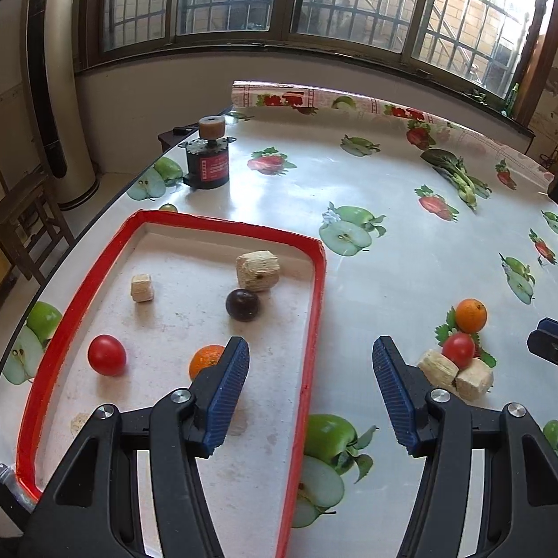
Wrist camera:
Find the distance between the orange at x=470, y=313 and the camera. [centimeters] Somewhere near 23.3 centimeters.
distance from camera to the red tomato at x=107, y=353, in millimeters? The depth is 154 millimeters.
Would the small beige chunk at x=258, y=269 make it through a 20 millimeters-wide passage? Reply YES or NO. NO.
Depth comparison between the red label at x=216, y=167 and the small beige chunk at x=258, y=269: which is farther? The red label, it's more distant.
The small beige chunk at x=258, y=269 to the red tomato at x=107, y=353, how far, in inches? I'd say 5.5 inches.
